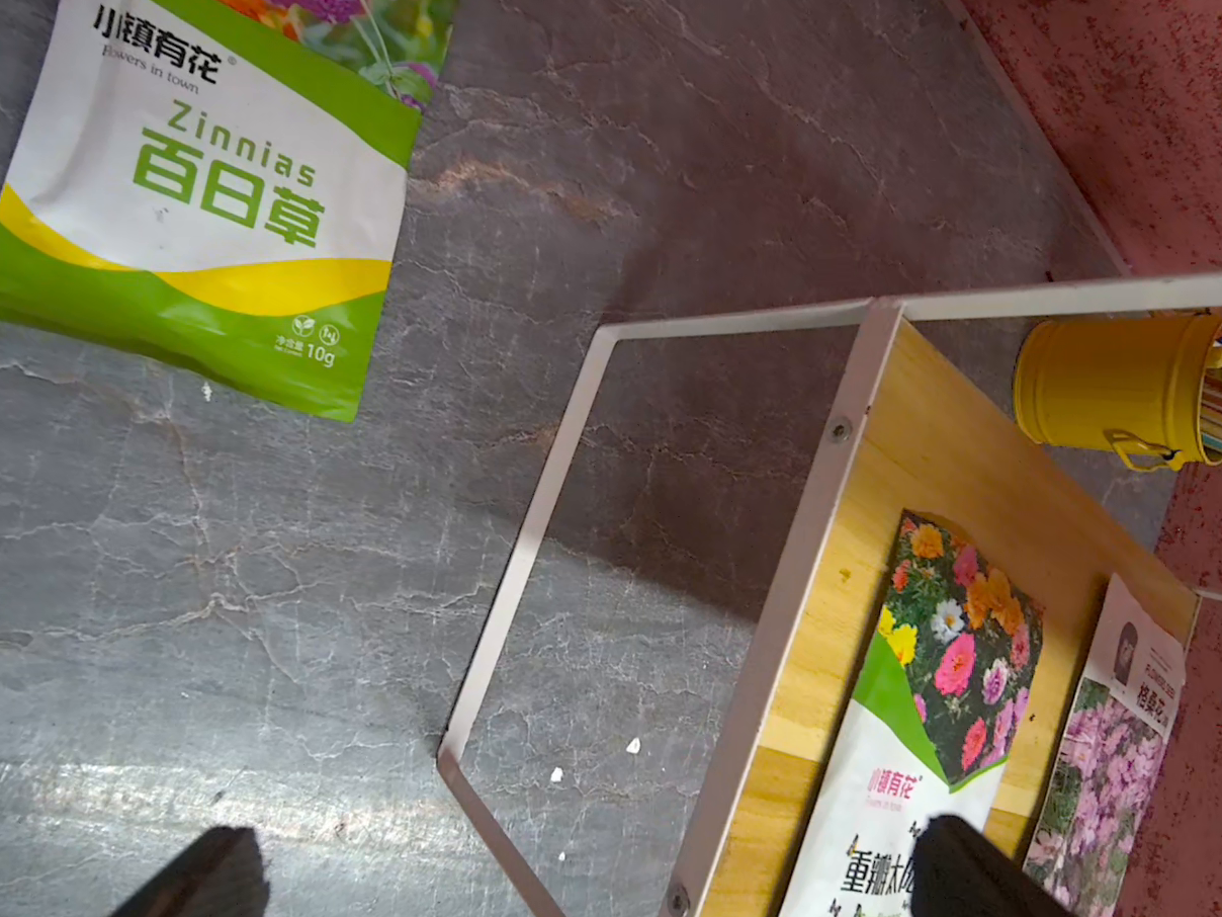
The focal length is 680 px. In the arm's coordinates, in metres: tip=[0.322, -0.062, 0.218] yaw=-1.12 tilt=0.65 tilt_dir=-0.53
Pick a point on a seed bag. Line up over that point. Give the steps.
Seed bag: pixel (197, 222)
Going straight down, the gripper lands at: (303, 546)
Offset right in the image: about -0.030 m
Offset up in the image: about 0.111 m
Image right, in the arm's axes = (cos(yaw), sin(yaw)) = (cos(-1.12), sin(-1.12)) = (0.436, -0.900)
Image up, in the arm's axes = (-sin(yaw), cos(yaw)) = (0.900, 0.436)
Move = offset right * image right + offset up * image up = -0.030 * (0.436, -0.900) + 0.111 * (0.900, 0.436) = (0.087, 0.075) m
Goal = tip + move = (0.322, -0.062) + (0.087, 0.075) = (0.409, 0.013) m
Distance to move = sqrt(0.087^2 + 0.075^2) = 0.115 m
Already lined up (within 0.02 m)? 0.115 >= 0.02, so no
